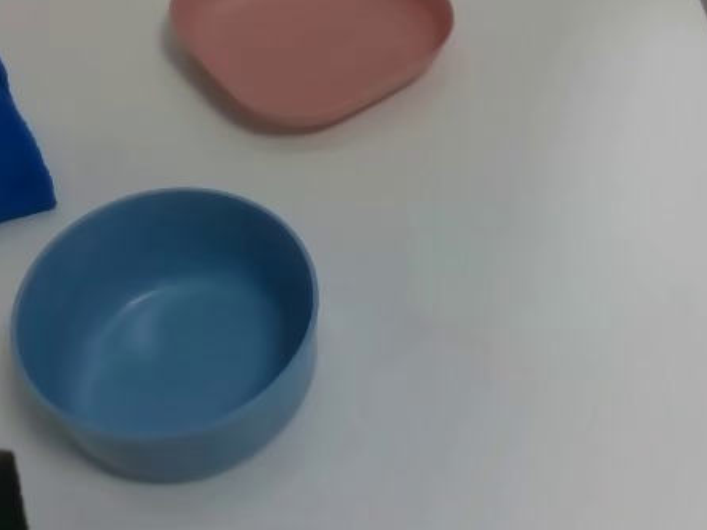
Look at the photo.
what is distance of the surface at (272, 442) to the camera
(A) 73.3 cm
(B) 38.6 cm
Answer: B
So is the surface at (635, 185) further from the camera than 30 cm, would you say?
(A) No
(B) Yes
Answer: B
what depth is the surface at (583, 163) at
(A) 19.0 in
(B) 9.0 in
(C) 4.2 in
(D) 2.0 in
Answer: A
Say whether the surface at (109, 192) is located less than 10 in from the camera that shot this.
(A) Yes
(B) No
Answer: B
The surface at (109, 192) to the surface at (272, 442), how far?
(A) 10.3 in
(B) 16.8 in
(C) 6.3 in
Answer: C
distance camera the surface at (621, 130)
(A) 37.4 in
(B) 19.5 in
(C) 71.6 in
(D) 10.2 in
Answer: B
